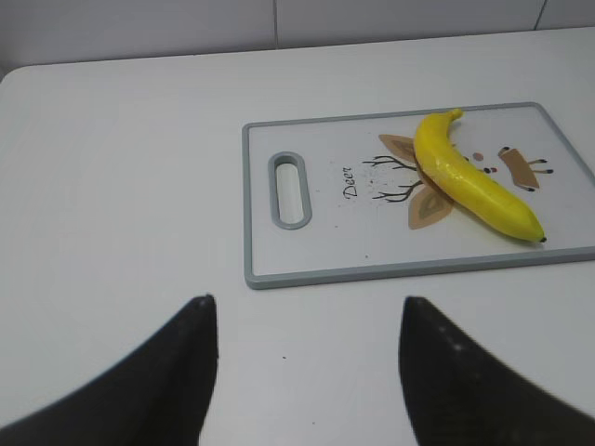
The spot at [2, 269] and the spot at [437, 109]: which of them is farther from the lens? Reply in plain English.
Answer:
That's the spot at [437, 109].
Check whether the distance from the camera to the spot at [68, 156] is below 100 centimetres. Return a boolean.
Answer:
true
quick check: the spot at [548, 236] or the spot at [33, 90] closer to cam? Reply in plain English.
Answer:
Going with the spot at [548, 236].
Does the spot at [487, 33] appear closer to the camera than the spot at [580, 93] in this picture? Return a boolean.
Answer:
false
I need the actual distance from the spot at [68, 156] to the spot at [2, 269], not the on-screen one. Reply in plain English.
Answer:
About 15.5 centimetres.
